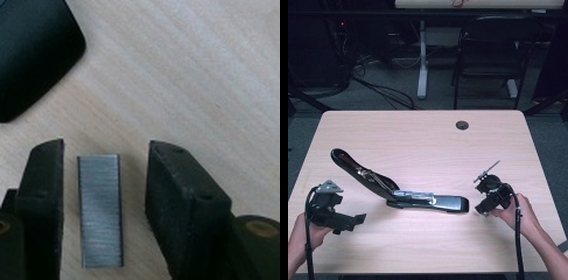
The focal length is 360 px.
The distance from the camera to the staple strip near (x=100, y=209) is 94 mm.
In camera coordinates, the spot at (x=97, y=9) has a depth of 118 mm.
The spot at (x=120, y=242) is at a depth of 109 mm.
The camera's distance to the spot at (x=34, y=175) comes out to 76 mm.
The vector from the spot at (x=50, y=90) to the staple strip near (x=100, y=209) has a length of 45 mm.
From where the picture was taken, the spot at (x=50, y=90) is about 116 mm away.
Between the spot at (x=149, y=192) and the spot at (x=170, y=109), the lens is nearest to the spot at (x=149, y=192).
